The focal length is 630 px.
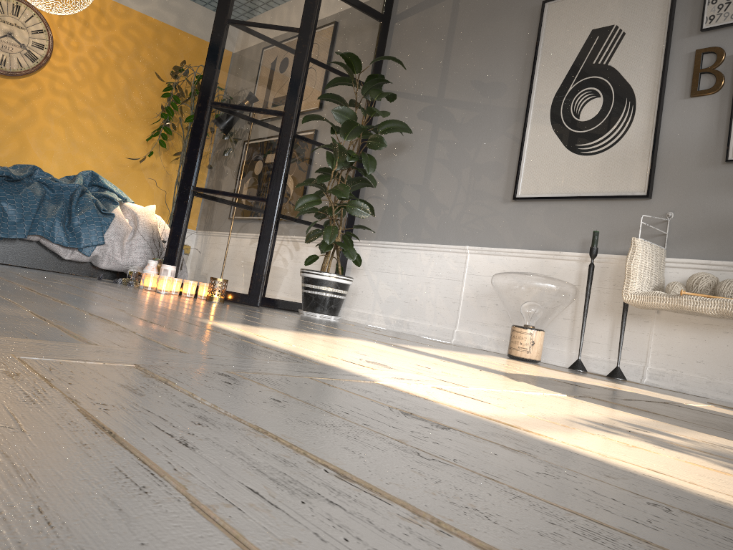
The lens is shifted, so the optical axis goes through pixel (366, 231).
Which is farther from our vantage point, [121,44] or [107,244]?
[121,44]

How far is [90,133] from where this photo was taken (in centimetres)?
612

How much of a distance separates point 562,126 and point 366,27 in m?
1.97

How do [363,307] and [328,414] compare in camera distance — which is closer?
[328,414]

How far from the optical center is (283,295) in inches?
175

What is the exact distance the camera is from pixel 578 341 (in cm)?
324

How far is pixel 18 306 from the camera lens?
1.48 m

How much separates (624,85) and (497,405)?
104 inches

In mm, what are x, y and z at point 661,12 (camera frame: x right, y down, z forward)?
(1509, -1122, 3244)

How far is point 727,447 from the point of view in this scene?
116 centimetres

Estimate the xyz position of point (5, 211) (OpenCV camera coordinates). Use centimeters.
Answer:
(-209, -12, 366)

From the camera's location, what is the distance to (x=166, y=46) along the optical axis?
21.6ft

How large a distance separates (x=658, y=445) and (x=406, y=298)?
10.5 ft

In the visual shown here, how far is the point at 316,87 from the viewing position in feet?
15.0

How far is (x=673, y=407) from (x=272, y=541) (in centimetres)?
182

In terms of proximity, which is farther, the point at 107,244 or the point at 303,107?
the point at 303,107

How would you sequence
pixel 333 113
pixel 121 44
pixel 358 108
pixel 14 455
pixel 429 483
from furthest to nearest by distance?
pixel 121 44 > pixel 358 108 > pixel 333 113 > pixel 429 483 > pixel 14 455

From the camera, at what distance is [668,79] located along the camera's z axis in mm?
3166

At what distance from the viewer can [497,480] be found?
614mm

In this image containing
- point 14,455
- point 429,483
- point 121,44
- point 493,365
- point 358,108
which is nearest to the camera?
point 14,455

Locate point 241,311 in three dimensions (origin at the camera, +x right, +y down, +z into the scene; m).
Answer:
(-0.62, 0.40, 3.15)

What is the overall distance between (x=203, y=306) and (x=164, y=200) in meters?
3.97

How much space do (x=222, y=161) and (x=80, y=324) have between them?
2719mm
